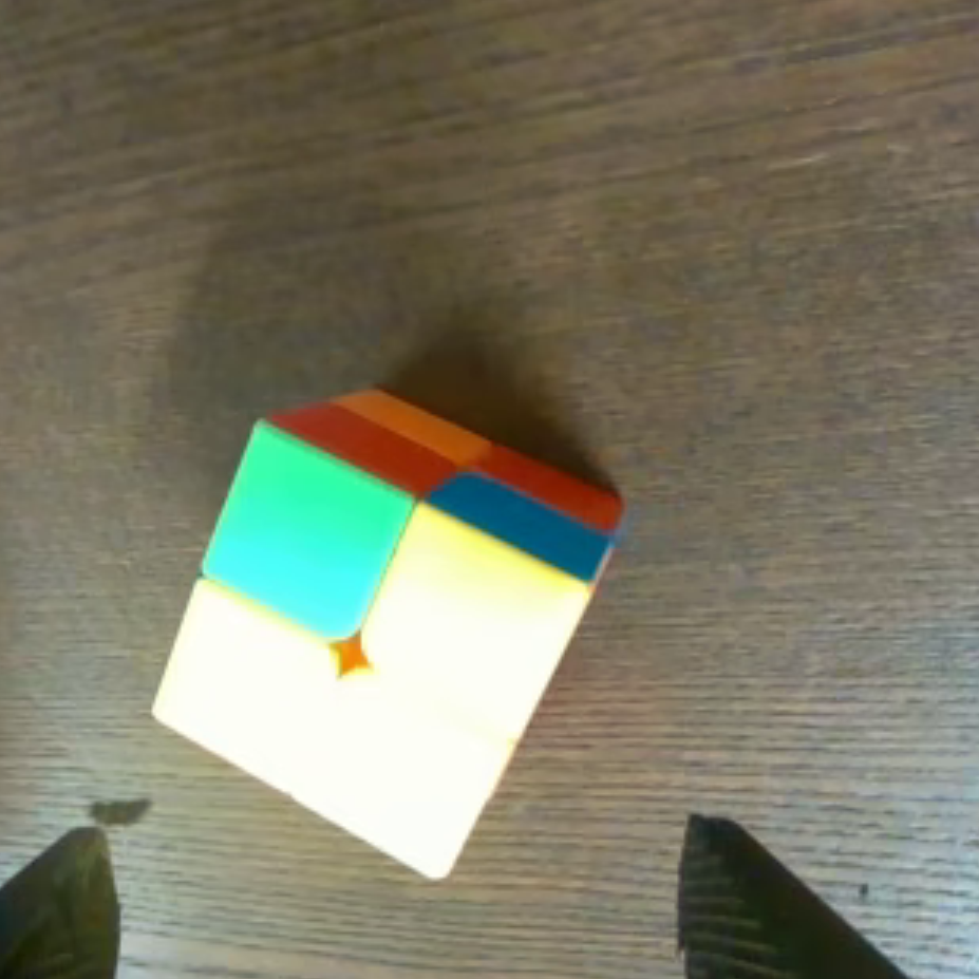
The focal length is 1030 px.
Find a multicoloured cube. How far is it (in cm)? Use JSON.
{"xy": [403, 559], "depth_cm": 13.4}
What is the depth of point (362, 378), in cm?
18.4
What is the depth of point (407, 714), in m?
0.14
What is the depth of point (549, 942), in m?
0.19
